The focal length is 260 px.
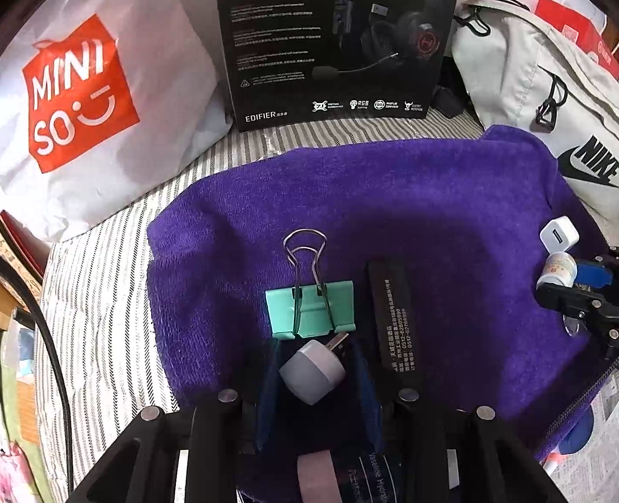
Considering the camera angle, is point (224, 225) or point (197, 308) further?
point (224, 225)

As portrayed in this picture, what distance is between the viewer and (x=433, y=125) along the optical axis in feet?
0.829

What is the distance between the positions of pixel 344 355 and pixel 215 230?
0.090m

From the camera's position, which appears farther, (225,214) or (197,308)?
(225,214)

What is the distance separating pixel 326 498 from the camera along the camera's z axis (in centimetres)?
6.0

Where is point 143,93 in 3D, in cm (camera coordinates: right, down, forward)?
(-10.0, -10.0, 11.4)

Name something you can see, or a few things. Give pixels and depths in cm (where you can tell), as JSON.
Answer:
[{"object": "black cable", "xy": [53, 346]}, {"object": "teal binder clip", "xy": [310, 309], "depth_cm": 12.0}, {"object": "small grey USB light", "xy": [310, 373], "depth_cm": 9.8}, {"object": "striped sheet", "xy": [108, 282], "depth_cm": 15.3}, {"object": "black oblong box", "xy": [391, 316], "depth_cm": 12.1}, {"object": "black headset box", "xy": [338, 52]}]

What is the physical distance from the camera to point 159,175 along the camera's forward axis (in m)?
0.184

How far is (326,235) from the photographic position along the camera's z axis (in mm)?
158

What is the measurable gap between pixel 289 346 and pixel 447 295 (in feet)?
0.309

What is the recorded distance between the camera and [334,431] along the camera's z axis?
10.1 centimetres

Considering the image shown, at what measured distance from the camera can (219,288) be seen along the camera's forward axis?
11.5 cm

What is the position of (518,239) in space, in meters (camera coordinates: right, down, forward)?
(0.164, -0.015, 0.159)

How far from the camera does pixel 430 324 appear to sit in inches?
5.01

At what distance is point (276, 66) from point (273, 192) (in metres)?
0.129

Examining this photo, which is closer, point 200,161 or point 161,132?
point 161,132

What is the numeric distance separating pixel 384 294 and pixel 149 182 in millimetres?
195

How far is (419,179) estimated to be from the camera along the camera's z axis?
0.175 meters
